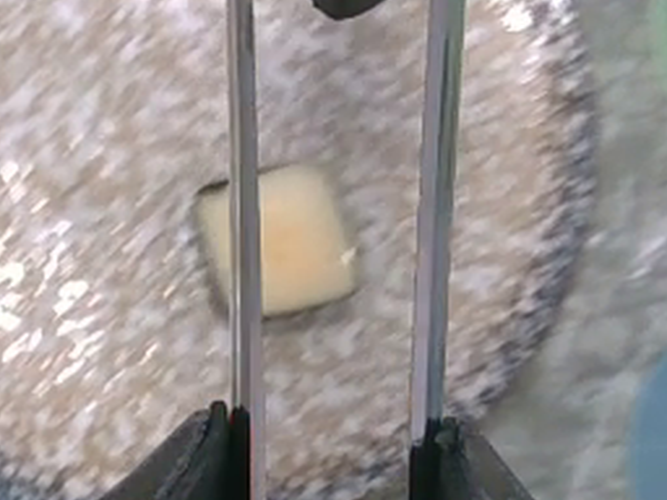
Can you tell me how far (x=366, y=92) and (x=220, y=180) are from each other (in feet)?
0.193

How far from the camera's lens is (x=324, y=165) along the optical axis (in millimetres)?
328

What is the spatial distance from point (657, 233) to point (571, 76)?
6.8 centimetres

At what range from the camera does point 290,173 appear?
300 millimetres

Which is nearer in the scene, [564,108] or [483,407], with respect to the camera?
[483,407]

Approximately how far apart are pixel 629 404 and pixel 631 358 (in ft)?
0.055

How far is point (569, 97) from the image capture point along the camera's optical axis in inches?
13.59

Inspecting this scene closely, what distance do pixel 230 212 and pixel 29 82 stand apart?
7.2cm

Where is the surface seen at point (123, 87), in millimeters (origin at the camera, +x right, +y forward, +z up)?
(-63, 315, 49)

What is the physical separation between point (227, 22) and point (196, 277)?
0.269 ft

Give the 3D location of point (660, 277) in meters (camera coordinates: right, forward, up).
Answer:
(0.119, 0.365, -0.010)

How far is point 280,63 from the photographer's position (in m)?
0.331

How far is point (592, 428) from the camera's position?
346 millimetres

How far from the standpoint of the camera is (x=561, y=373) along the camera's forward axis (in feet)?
1.137

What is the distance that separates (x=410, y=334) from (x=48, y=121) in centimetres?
12.7

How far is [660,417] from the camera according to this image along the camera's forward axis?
1.100ft

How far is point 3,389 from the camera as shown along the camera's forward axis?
11.29 inches

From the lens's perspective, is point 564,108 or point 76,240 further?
point 564,108

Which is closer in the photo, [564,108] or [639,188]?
[564,108]

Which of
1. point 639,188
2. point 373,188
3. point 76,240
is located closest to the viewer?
point 76,240

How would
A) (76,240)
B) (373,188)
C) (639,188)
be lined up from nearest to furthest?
1. (76,240)
2. (373,188)
3. (639,188)

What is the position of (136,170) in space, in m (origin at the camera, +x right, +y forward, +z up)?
(-0.059, 0.311, 0.023)

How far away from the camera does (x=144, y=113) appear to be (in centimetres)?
31.6
